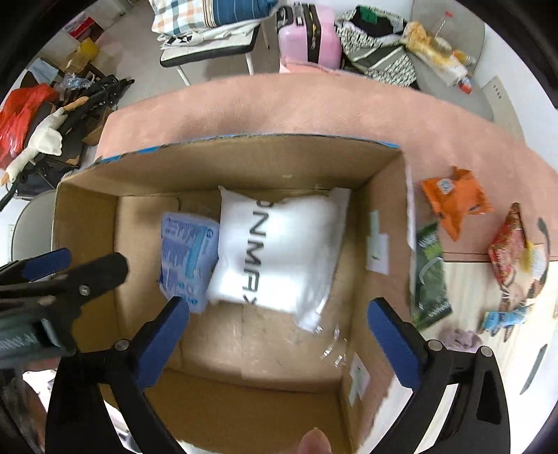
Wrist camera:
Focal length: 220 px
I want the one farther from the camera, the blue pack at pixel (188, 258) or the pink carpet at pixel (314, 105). the pink carpet
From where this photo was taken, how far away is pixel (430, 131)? 0.205 m
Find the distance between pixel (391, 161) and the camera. 0.124 m
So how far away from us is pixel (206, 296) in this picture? 0.191 m
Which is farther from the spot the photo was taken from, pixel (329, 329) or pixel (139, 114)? pixel (139, 114)
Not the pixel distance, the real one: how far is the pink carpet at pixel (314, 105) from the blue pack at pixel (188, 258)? 0.222 m
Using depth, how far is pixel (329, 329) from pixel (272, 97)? 0.279 m
